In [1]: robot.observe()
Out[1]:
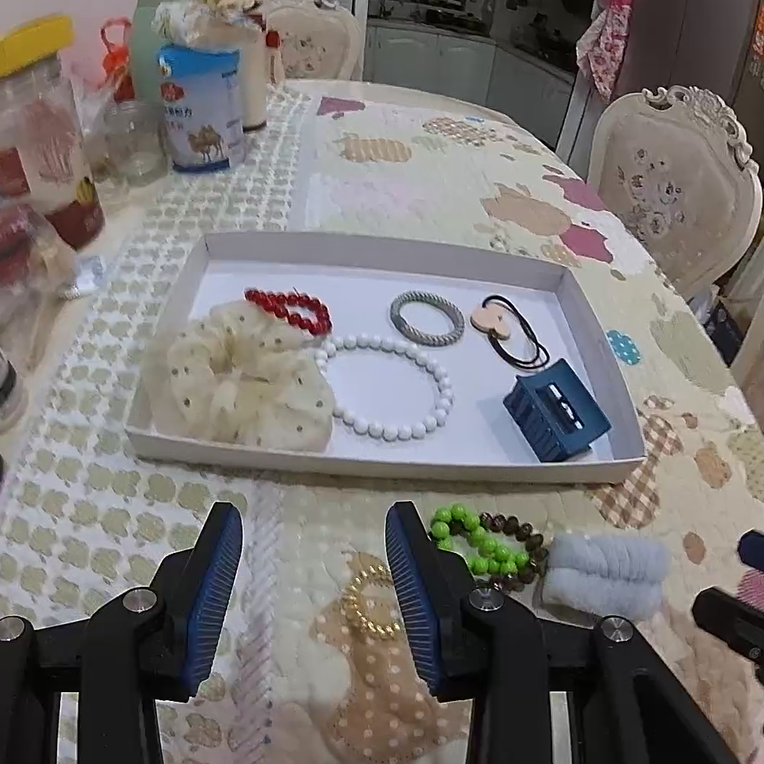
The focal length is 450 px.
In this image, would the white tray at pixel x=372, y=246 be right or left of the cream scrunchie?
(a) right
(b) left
a
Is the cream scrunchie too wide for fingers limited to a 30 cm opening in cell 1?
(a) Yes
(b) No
b
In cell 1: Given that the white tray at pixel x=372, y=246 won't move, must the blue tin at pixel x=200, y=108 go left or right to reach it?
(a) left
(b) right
b
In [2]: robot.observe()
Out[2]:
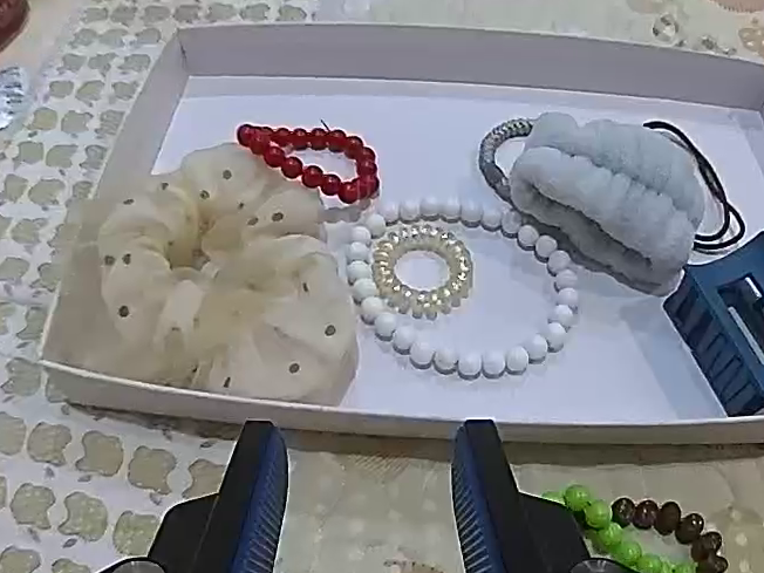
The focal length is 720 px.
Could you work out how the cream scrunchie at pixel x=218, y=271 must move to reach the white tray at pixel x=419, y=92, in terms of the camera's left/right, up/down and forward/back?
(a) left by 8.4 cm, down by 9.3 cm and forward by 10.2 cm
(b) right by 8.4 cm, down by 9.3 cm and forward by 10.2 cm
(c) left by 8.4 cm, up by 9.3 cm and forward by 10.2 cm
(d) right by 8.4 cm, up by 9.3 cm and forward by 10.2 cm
d
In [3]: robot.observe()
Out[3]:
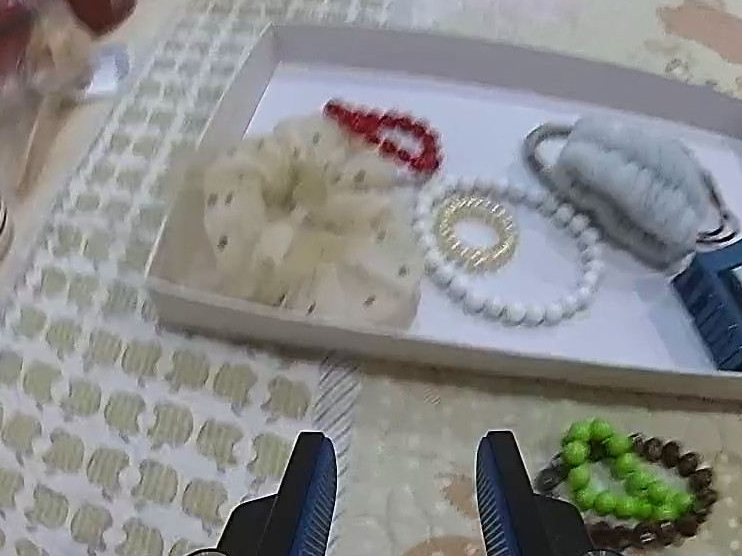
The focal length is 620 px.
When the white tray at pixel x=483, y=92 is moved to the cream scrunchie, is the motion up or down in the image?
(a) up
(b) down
b
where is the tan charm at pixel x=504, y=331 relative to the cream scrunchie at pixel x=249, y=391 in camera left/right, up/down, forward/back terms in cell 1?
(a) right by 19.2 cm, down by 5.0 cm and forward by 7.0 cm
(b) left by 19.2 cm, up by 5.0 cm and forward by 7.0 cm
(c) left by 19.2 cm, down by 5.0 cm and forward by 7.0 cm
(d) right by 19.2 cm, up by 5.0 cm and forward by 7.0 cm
d
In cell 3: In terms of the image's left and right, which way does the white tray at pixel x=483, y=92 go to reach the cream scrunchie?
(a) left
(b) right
a
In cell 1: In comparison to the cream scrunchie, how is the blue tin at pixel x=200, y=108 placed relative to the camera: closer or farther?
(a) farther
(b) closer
a
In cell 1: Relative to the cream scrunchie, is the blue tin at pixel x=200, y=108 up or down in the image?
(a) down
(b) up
b
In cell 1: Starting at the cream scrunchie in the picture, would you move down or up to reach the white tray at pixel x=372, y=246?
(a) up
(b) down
a
